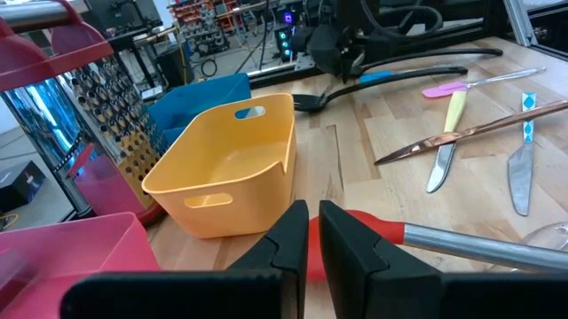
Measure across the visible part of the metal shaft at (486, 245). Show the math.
Real size ≈ 1.5 cm
Edges: (484, 260), (488, 238)
Size in pixels = √((488 − 484)² + (260 − 238)²) = 22 px
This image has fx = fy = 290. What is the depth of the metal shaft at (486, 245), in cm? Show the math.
Distance = focal length × real size / size in pixels = 290 × 1.5 / 22 = 19.8 cm
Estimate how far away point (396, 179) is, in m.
0.325
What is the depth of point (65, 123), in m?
0.298
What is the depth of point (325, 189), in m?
0.342
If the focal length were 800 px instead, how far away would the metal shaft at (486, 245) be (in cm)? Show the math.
Distance = focal length × real size / size in pixels = 800 × 1.5 / 22 = 54.5 cm
